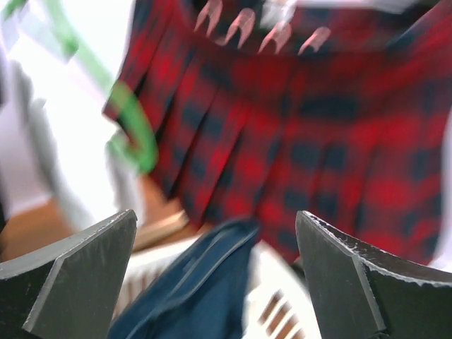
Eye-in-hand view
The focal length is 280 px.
### If each half of the frame held a separate inventory, which half's inventory, left or right, would be missing the red plaid pleated skirt?
left

### If the red plaid pleated skirt slid a bit rightward in the camera's view, would the room between it and the gripper become larger or smaller?
larger

